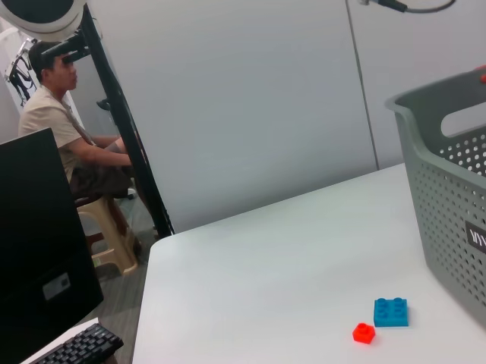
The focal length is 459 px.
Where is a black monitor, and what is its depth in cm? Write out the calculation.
Location: (38, 242)
Edges: (51, 132), (51, 341)
Size in the image = 341 - 132 = 209 px
Actual size ≈ 35.6 cm
Depth = focal length · actual size / size in the image = 459 · 35.6 / 209 = 78.2 cm
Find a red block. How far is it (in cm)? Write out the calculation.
Location: (364, 332)
Edges: (353, 330), (374, 335)
Size in the image = √((374 - 353)² + (335 - 330)²) = 22 px
Actual size ≈ 2.0 cm
Depth = focal length · actual size / size in the image = 459 · 2.0 / 22 = 41.7 cm
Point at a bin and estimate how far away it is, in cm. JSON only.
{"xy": [448, 197], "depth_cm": 38.3}
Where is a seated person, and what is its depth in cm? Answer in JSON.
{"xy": [65, 128], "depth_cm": 213.8}
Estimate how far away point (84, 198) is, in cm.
241.0
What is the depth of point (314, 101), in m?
0.79
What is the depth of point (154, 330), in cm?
55.2
